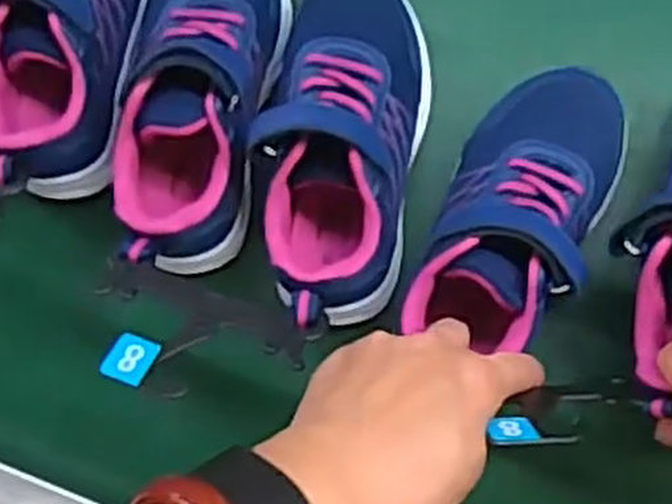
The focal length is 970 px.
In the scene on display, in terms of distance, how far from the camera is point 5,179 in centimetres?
46.0

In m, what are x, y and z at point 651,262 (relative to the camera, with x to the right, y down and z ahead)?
(0.132, 0.005, 0.404)

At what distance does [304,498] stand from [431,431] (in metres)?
0.059

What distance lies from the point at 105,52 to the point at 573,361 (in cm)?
27.5

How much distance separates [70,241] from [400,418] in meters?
0.251

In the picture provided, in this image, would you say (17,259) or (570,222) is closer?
(570,222)

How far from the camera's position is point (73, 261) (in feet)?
1.684

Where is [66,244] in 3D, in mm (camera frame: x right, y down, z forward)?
(-141, -3, 515)

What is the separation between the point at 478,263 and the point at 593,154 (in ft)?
0.252

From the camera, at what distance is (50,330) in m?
0.520

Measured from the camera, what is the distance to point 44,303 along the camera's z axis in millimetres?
515

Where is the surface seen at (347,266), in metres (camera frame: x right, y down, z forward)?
(0.005, 0.007, 0.437)

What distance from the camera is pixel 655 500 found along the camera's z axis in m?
0.455

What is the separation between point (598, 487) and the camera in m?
0.463

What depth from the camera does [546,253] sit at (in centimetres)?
40.8

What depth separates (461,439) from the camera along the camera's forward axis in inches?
13.35

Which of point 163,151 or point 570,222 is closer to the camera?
point 570,222

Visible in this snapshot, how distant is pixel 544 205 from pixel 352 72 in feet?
0.357

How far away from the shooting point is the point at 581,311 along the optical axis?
501mm

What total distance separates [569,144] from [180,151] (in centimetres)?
19.2
